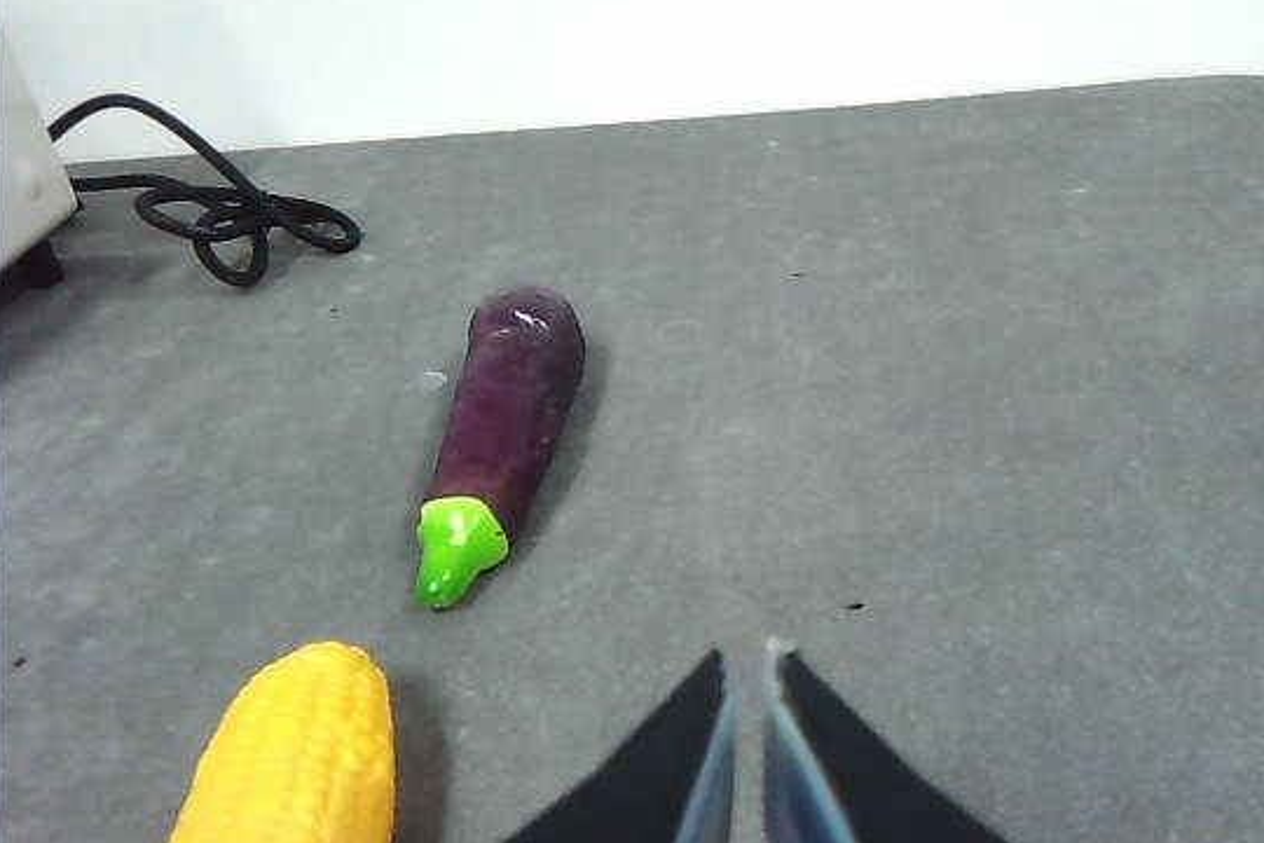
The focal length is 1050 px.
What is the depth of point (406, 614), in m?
0.32
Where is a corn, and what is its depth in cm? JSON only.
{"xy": [291, 790], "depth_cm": 21.7}
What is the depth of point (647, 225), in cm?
57.6
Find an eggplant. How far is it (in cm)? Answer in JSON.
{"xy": [525, 345], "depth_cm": 38.1}
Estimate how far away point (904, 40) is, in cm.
71.5
